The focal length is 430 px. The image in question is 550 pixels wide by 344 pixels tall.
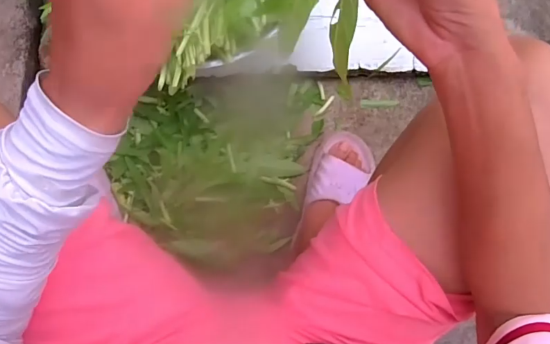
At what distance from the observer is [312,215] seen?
2.101 feet

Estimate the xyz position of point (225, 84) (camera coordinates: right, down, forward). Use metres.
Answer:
(-0.073, -0.131, 0.626)

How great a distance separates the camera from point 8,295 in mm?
204

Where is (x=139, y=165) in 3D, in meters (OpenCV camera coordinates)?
(-0.197, -0.009, 0.598)

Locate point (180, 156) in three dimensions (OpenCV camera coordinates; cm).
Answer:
(-13.7, -2.2, 60.4)

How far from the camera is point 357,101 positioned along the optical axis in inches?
26.09

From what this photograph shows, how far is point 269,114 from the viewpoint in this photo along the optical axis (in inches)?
24.88

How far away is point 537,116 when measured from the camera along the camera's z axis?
0.276 metres

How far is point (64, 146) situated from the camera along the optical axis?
0.186m

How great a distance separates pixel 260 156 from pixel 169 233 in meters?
0.178

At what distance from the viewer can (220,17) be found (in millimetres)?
493

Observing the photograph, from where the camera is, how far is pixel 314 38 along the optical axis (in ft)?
2.038

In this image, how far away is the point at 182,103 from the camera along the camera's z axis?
60.8 centimetres
